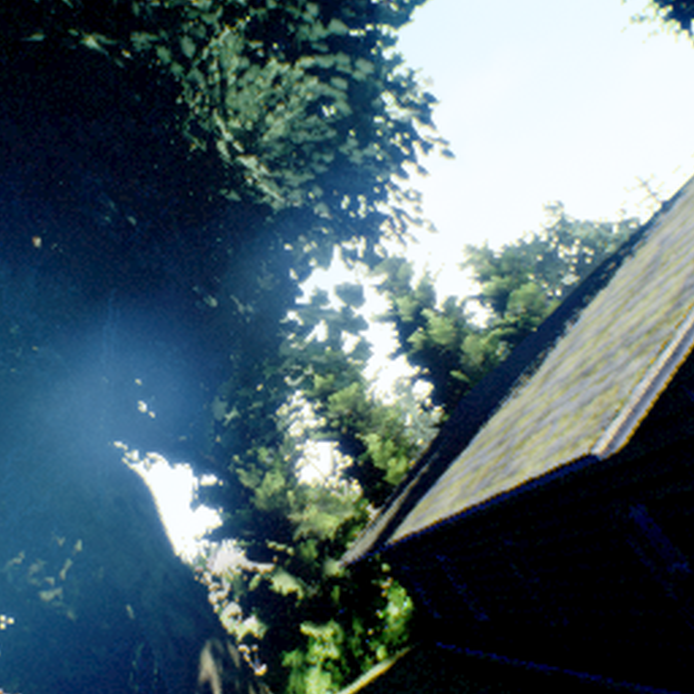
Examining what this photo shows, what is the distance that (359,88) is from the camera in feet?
54.5

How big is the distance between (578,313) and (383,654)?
1950 cm

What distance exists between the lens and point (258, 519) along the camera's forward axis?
3318 cm

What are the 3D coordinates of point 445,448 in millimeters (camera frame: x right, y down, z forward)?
(2122, 2334, 20724)

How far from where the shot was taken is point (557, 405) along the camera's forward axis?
10204mm

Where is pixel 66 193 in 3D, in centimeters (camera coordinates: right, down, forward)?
(-503, -273, 1478)

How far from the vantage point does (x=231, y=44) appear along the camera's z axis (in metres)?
11.0

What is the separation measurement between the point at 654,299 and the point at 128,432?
14982mm

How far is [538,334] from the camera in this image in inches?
788

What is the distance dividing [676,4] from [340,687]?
87.1 feet

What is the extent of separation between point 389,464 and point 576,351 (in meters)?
23.2

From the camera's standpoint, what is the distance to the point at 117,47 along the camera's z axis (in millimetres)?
9511

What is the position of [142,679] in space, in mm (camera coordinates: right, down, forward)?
(-8735, 13841, 35534)

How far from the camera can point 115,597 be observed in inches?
1467

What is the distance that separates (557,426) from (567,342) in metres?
4.69

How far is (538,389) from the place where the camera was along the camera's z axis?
42.3 feet

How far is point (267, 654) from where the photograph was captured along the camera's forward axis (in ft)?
108

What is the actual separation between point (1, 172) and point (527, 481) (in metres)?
9.52
